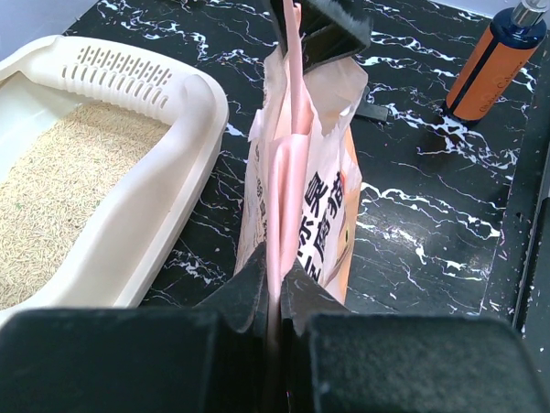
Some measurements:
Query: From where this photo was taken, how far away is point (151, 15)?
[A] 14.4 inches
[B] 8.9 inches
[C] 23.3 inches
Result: C
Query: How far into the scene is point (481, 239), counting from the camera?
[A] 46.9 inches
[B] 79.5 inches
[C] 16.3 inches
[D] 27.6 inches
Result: C
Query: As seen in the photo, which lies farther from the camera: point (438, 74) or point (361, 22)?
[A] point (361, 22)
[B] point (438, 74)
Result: B
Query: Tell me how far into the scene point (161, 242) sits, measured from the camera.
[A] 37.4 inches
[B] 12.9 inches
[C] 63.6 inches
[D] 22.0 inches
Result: B
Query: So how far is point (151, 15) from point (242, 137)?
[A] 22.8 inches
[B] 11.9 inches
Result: B
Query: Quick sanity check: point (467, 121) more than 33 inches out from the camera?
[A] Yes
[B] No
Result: B
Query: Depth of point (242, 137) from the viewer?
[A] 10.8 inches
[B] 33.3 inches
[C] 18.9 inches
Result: C
